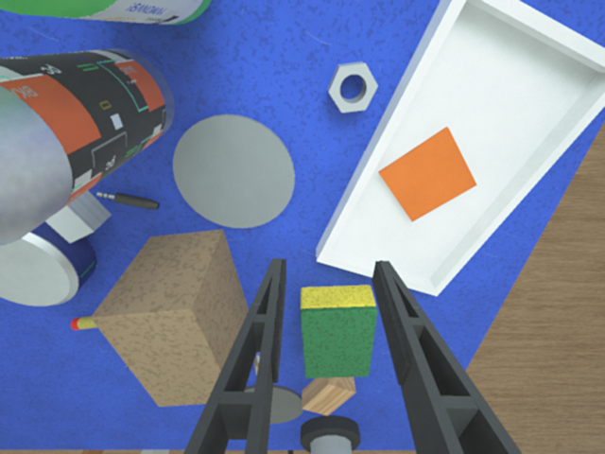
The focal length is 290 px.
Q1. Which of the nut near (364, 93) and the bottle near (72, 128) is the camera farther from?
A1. nut

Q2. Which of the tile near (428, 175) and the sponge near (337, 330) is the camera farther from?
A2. sponge

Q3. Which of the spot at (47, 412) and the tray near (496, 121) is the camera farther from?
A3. spot at (47, 412)

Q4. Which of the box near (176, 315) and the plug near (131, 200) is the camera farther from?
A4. plug

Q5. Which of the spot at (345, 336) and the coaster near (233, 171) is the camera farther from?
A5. spot at (345, 336)

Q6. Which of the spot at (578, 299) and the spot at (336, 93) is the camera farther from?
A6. spot at (578, 299)

